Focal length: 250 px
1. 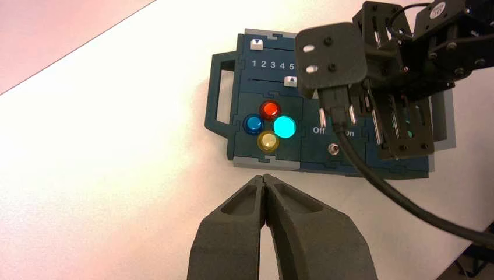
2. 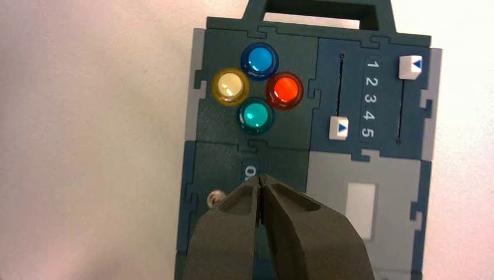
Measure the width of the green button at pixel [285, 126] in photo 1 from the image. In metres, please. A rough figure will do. 0.03 m
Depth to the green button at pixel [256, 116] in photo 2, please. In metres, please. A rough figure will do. 0.21 m
